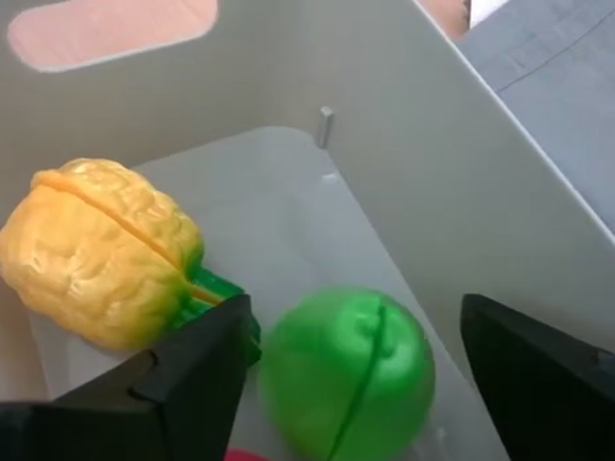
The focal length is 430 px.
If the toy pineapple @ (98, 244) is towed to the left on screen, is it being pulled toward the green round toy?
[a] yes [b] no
[b] no
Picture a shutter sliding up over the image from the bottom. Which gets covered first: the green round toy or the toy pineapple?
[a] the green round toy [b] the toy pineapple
[a] the green round toy
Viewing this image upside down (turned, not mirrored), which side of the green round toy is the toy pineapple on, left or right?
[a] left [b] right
[b] right
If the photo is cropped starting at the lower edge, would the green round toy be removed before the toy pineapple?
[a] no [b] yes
[b] yes
